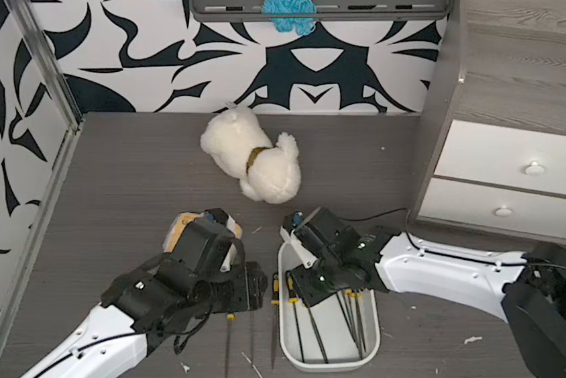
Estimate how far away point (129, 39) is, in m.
1.098
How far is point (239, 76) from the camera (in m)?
1.182
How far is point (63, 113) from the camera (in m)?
1.214
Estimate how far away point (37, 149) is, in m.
1.112
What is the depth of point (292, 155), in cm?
102.9
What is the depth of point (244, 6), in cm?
96.7
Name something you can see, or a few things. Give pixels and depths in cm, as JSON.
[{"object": "teal crumpled cloth", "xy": [293, 2], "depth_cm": 92.0}, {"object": "white plush toy dog", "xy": [269, 172], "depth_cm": 101.7}, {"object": "grey wooden drawer cabinet", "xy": [540, 102], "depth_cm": 81.1}]
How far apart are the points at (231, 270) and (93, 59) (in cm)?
67.8
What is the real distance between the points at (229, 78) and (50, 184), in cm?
47.5
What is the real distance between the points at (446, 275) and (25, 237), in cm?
88.8
